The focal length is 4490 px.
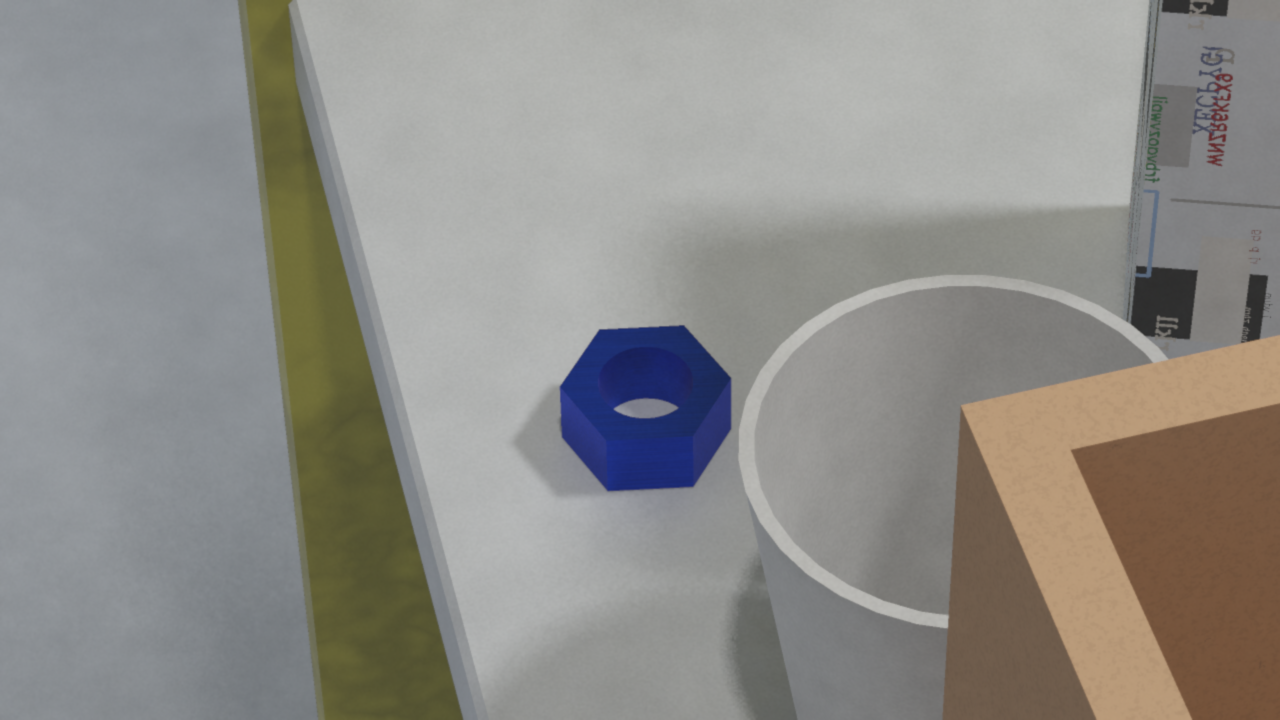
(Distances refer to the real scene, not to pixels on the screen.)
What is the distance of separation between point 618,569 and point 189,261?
1210 mm

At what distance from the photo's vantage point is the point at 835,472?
90.1 cm

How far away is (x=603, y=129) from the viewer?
1041 mm

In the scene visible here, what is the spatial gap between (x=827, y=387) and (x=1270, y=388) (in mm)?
204

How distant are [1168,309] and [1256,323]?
0.059 ft

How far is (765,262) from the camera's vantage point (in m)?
1.012

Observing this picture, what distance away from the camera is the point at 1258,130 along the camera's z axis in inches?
34.03

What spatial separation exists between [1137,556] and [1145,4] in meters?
0.378

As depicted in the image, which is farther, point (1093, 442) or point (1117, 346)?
point (1117, 346)

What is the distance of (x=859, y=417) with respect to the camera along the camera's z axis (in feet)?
2.944

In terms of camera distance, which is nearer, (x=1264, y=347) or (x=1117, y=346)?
(x=1264, y=347)

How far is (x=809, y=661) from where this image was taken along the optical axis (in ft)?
2.841

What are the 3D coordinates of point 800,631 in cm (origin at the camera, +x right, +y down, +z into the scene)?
(3.1, 5.2, 85.9)

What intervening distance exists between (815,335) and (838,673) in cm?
6.7

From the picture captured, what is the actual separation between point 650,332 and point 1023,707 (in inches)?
11.62

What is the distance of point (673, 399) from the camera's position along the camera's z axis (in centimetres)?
98.2

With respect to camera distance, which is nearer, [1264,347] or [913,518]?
[1264,347]

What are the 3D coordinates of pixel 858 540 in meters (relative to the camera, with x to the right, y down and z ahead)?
(0.045, 0.037, 0.917)

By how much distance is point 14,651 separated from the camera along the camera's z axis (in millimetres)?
1985

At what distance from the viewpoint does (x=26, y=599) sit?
200.5 centimetres

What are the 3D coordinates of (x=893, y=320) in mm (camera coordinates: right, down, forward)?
(50, -8, 886)
